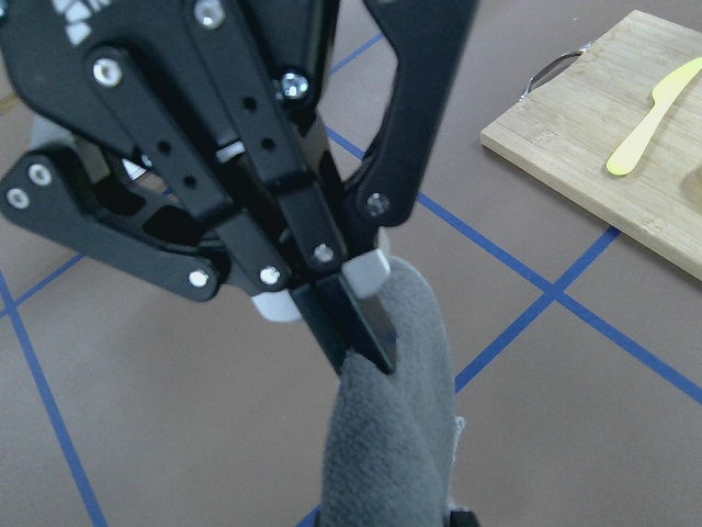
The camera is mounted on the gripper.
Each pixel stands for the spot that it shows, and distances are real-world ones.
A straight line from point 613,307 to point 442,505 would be 304 mm long.
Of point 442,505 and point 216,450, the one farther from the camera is point 216,450.
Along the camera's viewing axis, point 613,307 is 399 mm out.
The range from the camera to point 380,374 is 158 mm.
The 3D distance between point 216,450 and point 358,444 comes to 307 mm.
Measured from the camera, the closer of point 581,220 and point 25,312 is point 581,220.
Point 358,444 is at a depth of 148 mm.
